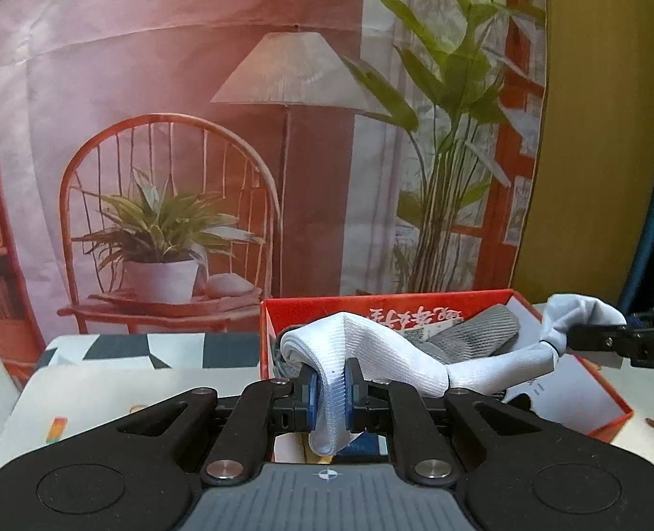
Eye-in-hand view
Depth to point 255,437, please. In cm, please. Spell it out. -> Seven centimetres.
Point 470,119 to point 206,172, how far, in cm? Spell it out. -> Forty-five centimetres.
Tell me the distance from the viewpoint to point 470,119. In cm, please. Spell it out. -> Fifty-five centimetres.
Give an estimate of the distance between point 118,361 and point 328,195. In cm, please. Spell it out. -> Forty-two centimetres.
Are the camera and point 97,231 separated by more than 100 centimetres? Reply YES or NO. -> NO.
